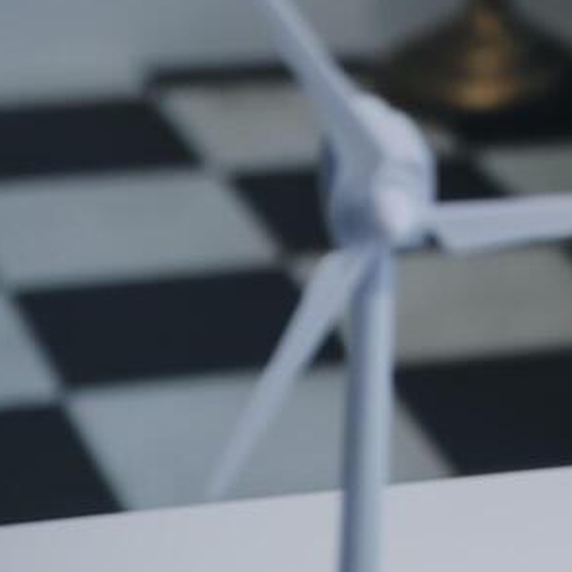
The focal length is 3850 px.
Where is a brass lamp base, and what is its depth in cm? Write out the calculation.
Pixel: (474, 64)
Opposite edges: (375, 84), (561, 49)
Span in the image = sqrt((561 - 375)**2 + (84 - 49)**2) = 189 px
Real span ~ 20.7 cm
Depth = focal length * real span / span in the image = 3850 * 20.7 / 189 = 421.7 cm
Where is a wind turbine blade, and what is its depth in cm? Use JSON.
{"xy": [561, 213], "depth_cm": 146.4}
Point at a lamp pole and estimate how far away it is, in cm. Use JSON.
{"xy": [491, 22], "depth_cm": 426.0}
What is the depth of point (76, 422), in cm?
327.0
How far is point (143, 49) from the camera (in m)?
4.387
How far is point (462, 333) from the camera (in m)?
3.544
